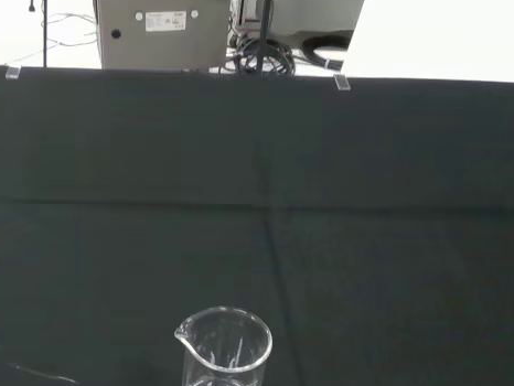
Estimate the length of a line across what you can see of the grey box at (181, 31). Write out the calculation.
True size: about 41.0 cm
Edges: (98, 31), (227, 31)
Apparent size = 227 - 98 = 129 px
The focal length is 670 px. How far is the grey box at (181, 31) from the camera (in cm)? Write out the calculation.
Depth = focal length * true size / apparent size = 670 * 41.0 / 129 = 212.9 cm
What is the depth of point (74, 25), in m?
2.62
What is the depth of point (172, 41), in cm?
215.6
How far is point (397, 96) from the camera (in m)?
1.01
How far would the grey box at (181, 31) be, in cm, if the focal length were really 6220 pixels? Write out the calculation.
Depth = focal length * true size / apparent size = 6220 * 41.0 / 129 = 1976.9 cm
